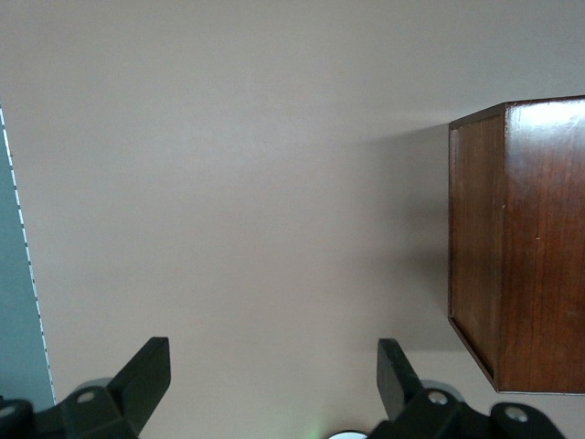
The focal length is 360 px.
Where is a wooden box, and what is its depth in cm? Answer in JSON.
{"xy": [516, 153], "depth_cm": 38.3}
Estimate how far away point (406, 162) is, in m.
0.60
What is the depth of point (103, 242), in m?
0.70
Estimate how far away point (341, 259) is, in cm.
64.3
